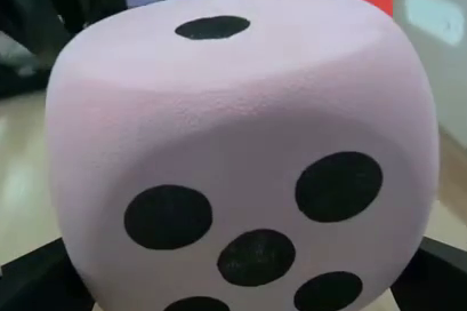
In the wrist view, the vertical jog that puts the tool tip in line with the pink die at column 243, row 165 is 4 cm up.
